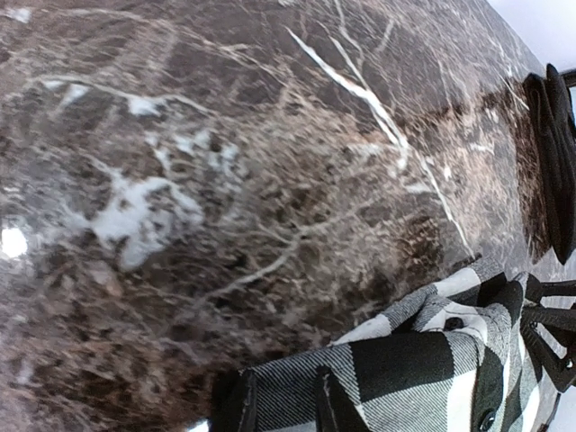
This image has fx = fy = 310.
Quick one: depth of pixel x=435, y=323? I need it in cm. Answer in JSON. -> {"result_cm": 12.1}
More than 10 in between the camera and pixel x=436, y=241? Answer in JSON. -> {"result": false}
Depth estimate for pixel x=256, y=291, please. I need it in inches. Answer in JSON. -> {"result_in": 4.0}
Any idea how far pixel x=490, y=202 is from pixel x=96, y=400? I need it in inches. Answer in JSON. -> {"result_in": 9.6}
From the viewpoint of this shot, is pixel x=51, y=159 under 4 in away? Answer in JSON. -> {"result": true}
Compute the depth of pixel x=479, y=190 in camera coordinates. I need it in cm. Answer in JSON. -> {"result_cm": 17.7}
